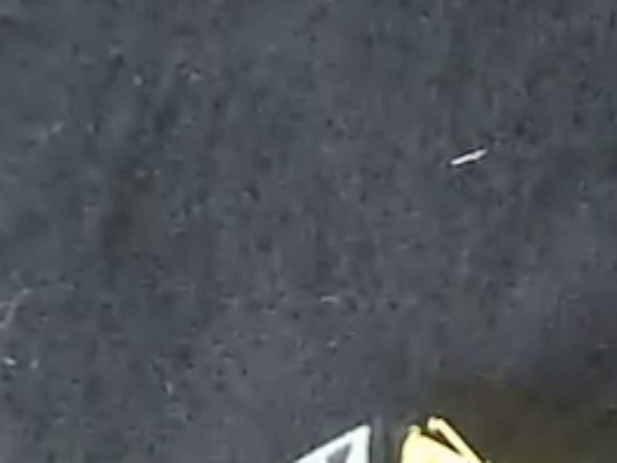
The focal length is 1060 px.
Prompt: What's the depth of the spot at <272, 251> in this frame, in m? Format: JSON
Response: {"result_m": 0.137}

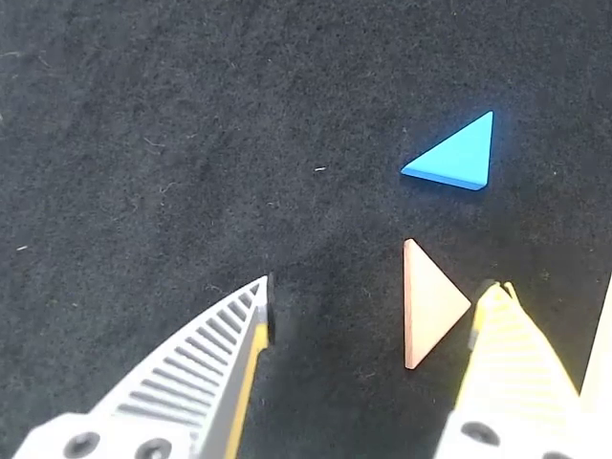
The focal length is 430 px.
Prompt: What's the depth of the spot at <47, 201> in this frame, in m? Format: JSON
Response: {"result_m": 0.160}

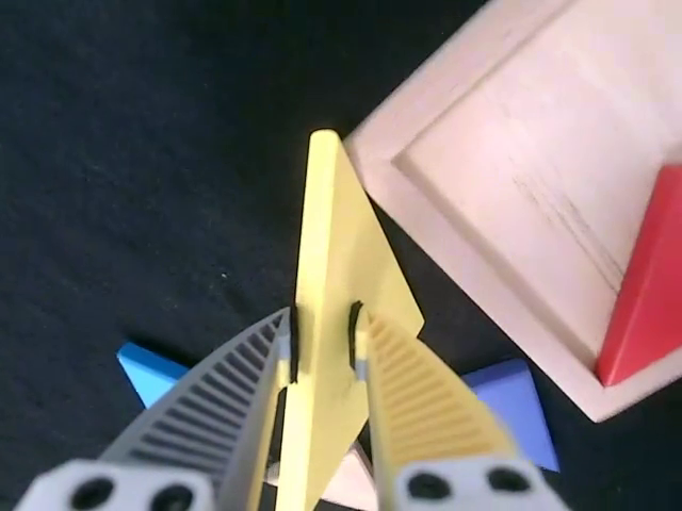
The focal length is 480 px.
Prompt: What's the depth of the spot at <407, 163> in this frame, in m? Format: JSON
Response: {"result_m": 0.099}

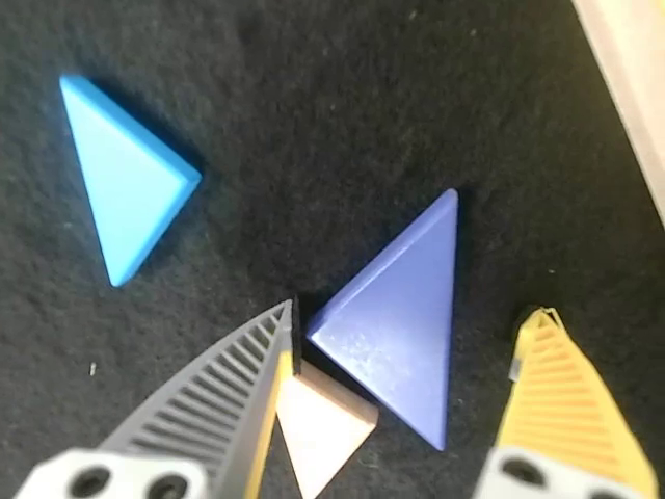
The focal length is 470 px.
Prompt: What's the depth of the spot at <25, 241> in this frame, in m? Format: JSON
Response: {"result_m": 0.118}

